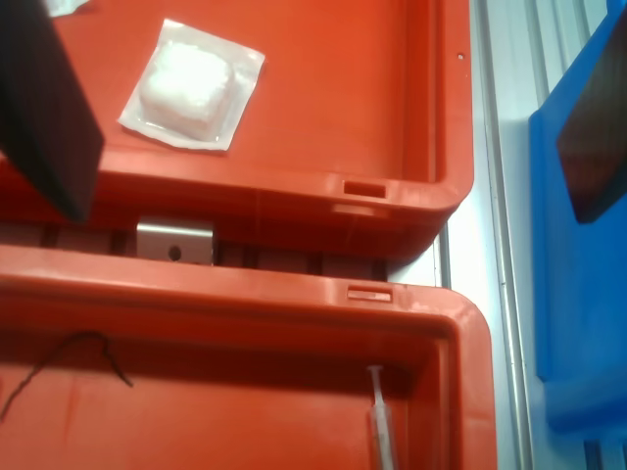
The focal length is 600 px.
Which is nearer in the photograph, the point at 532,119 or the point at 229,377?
the point at 229,377

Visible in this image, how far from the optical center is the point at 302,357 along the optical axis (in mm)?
339

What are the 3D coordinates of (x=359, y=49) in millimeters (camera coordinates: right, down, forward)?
(33, -130, 435)

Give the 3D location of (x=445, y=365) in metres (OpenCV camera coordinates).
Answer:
(0.062, 0.065, 0.283)

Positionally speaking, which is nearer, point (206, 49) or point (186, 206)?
point (186, 206)

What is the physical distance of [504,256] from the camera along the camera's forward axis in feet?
1.250

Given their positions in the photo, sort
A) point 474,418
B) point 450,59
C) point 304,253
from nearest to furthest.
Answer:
point 474,418 → point 450,59 → point 304,253

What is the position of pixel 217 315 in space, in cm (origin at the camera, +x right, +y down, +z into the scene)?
(-4.7, 4.2, 28.9)

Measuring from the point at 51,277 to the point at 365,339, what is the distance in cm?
15.2

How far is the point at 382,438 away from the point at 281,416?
55mm

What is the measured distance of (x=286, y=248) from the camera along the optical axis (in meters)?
0.362

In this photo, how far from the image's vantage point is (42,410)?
31.6cm

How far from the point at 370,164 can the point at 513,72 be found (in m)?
0.137

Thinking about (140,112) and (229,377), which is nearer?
(229,377)

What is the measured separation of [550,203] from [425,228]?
10.4 centimetres

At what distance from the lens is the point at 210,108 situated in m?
0.385

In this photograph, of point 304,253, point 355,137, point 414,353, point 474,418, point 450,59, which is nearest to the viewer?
point 474,418

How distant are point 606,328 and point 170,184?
0.224 metres

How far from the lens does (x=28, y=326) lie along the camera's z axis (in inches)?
12.82

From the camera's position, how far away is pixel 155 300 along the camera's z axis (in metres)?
0.276

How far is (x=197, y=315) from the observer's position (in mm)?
291

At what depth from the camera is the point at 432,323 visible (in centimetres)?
28.2

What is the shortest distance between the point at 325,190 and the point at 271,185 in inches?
1.07
